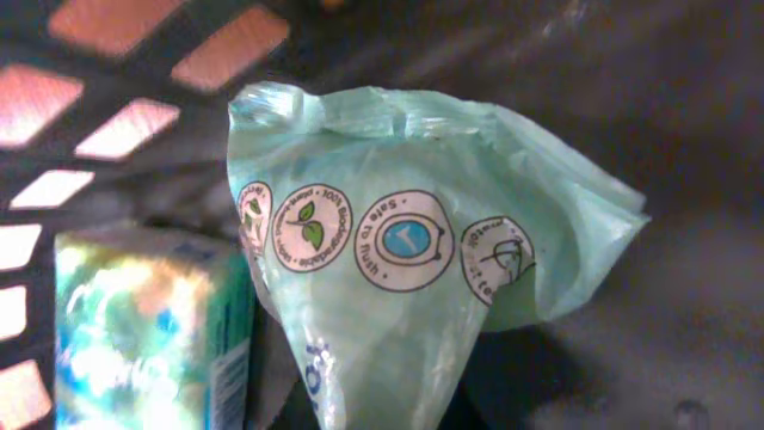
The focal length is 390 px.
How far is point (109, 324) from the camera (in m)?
0.10
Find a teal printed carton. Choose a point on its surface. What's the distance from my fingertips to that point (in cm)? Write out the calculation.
Where the fingertips would meet: pixel (379, 353), depth ≈ 9.5 cm
Teal printed carton: pixel (145, 323), depth ≈ 9.7 cm
Forward = object depth - fingertip depth = 9.7 - 9.5 = 0.2 cm
Right of the fingertips ≈ -5.9 cm
Down from the fingertips ≈ -0.7 cm
Straight-line distance = √(forward² + right² + down²) = √(0.2² + (-5.9)² + (-0.7)²) = 5.9 cm
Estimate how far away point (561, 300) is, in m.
0.08
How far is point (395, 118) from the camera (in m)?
0.09
